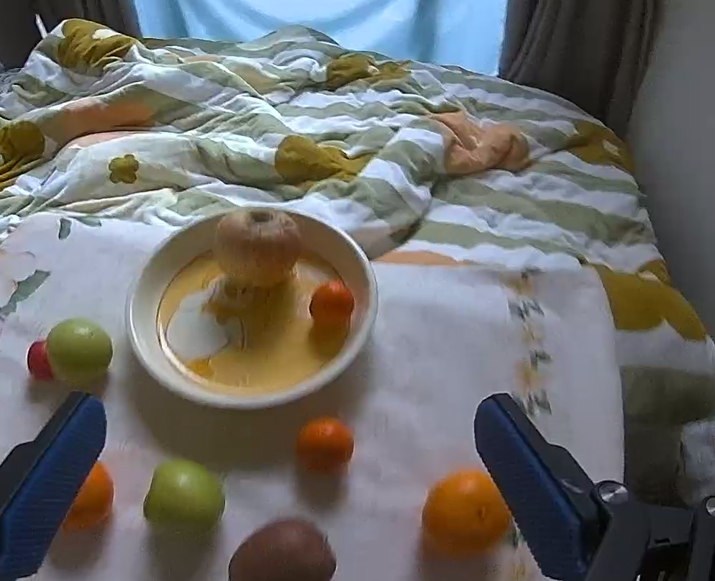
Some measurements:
Operator: Please tell me the depth of the surface at (98, 423) as seen from the camera. Report lengths in centimetres. Just the number.
Robot: 9.8
Operator: Could you estimate how far the surface at (315, 194) is from the camera? Report lengths in centimetres. Just the number.
Robot: 68.9
Operator: Need to know if the surface at (140, 62) is further from the camera than the surface at (404, 17). True or false?
Robot: false
Operator: Length of the straight line joining the surface at (626, 85) and the surface at (315, 194)? Report lengths in centimetres. Just the number.
Robot: 107.3
